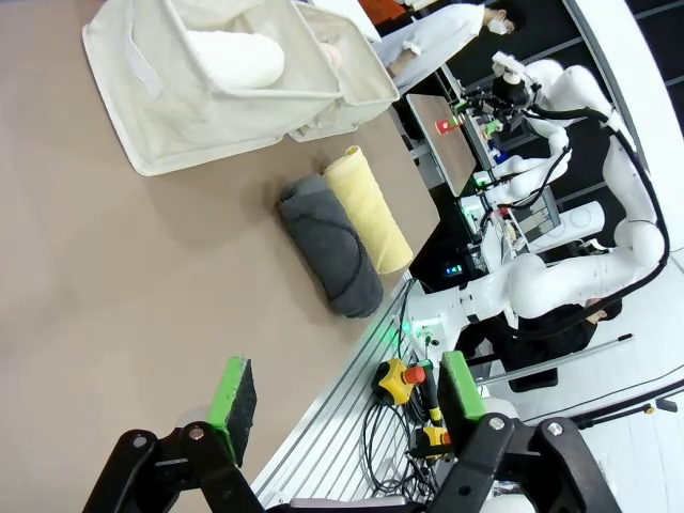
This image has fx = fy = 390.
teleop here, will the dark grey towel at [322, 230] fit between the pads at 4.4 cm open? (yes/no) No
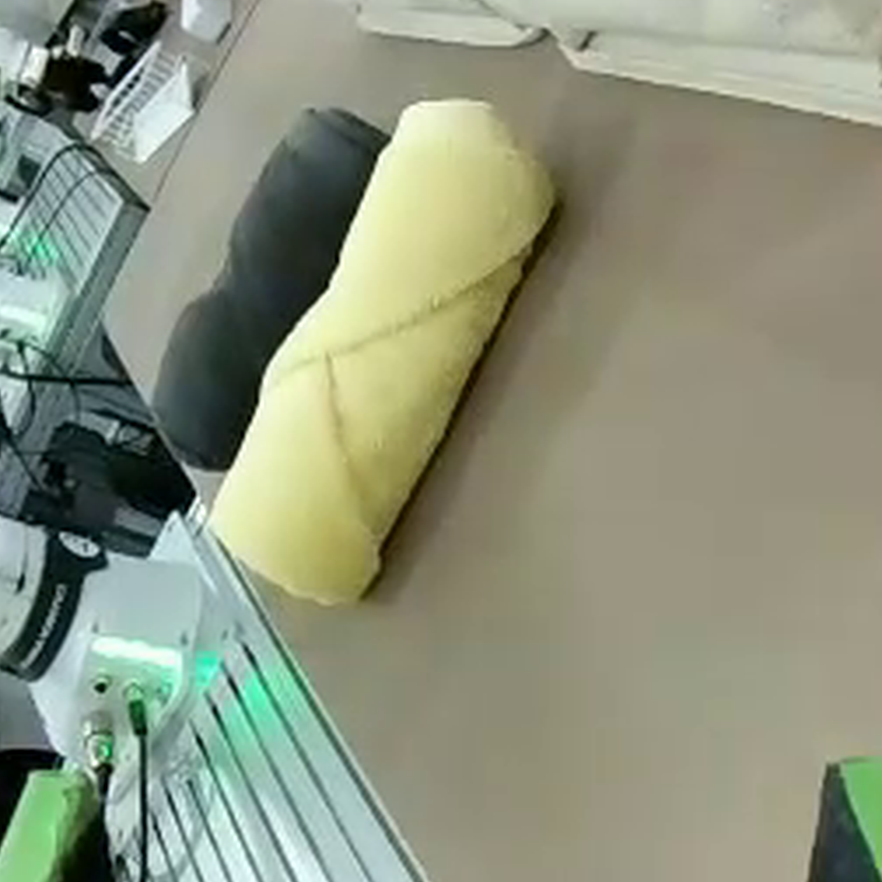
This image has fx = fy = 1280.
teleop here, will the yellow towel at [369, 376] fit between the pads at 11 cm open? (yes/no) Yes
